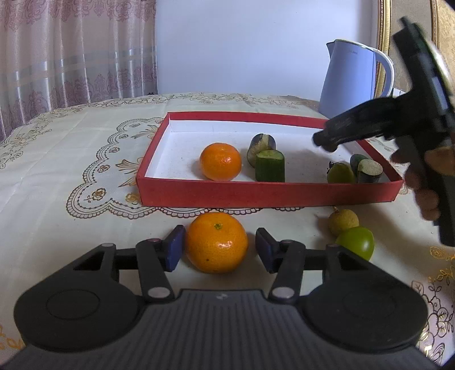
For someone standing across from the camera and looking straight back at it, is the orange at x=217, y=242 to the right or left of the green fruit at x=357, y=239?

right

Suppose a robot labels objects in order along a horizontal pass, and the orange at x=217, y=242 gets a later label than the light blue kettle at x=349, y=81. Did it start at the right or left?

right

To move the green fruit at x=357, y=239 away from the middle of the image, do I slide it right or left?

right

